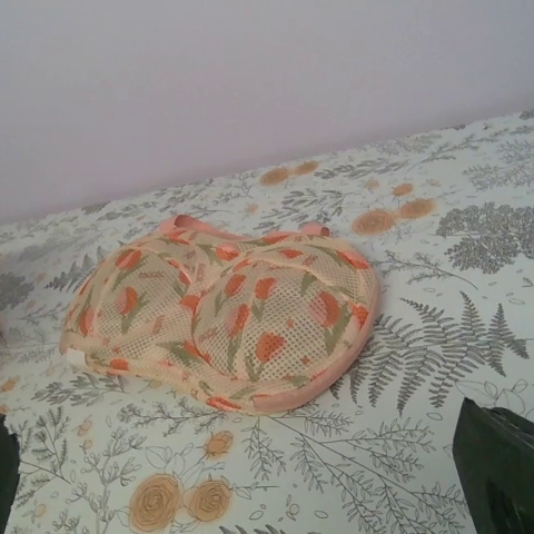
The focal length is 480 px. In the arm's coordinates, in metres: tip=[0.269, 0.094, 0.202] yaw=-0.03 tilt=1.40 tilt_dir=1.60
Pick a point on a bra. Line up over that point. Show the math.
Bra: pixel (215, 312)
Going straight down, the gripper lands: below the image
Offset right in the image: about -0.082 m
Offset up in the image: about 0.232 m
Image right, in the arm's axes = (cos(yaw), sin(yaw)) = (cos(-0.03), sin(-0.03)) = (1.000, -0.030)
Image up, in the arm's axes = (-sin(yaw), cos(yaw)) = (0.030, 1.000)
Move = offset right * image right + offset up * image up = -0.082 * (1.000, -0.030) + 0.232 * (0.030, 1.000) = (-0.075, 0.234) m
Target = tip + move = (0.269, 0.094) + (-0.075, 0.234) = (0.194, 0.328) m
Distance to move = sqrt((-0.075)^2 + 0.234^2) = 0.246 m
Lined up before the move (within 0.02 m)? 0.246 >= 0.02, so no
